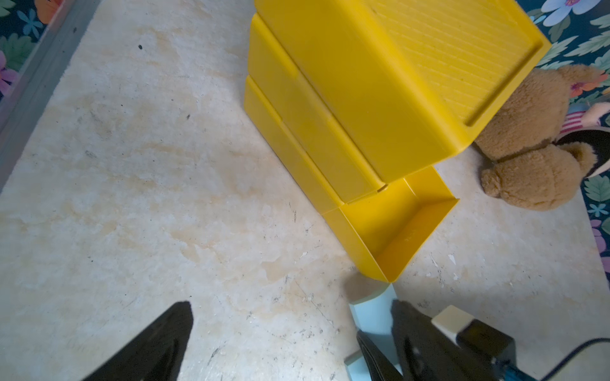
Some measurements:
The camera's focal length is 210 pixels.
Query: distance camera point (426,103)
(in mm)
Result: 133
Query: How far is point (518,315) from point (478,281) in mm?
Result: 99
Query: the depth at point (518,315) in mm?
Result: 393
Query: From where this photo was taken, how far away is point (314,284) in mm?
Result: 306
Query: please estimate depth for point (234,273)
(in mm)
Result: 282
